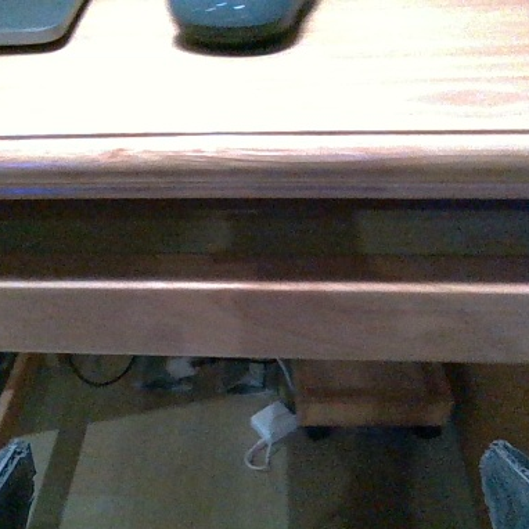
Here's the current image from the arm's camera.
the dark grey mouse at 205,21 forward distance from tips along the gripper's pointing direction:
18.6 cm.
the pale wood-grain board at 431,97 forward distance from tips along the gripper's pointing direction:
14.0 cm.
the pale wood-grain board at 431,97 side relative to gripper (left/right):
Right.
